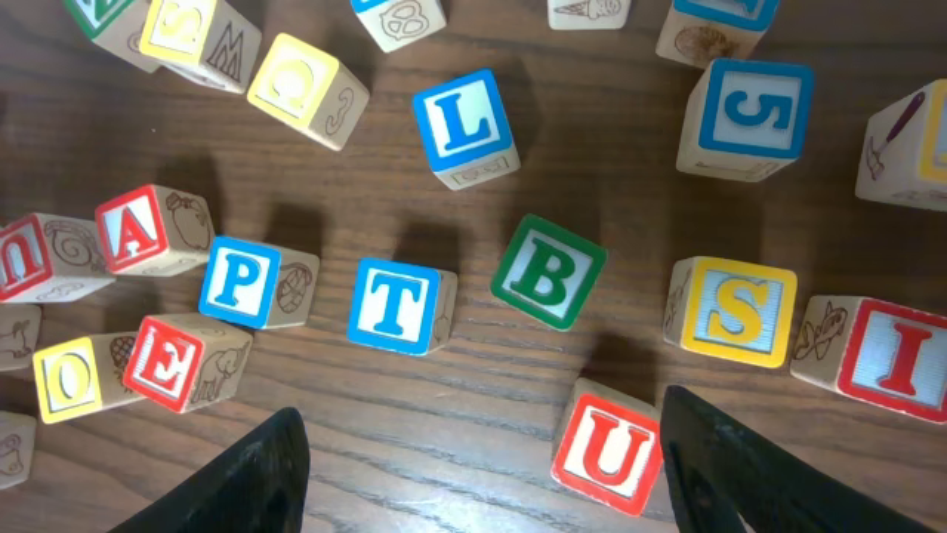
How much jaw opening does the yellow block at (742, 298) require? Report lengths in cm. Approximately 3.0cm.
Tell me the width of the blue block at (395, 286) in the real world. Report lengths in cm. Approximately 3.0cm.
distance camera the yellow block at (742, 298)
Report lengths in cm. Approximately 14.6cm.
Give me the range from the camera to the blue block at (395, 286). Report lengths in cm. Approximately 16.7cm.
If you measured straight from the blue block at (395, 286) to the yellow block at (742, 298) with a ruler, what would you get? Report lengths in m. Approximately 0.111m.
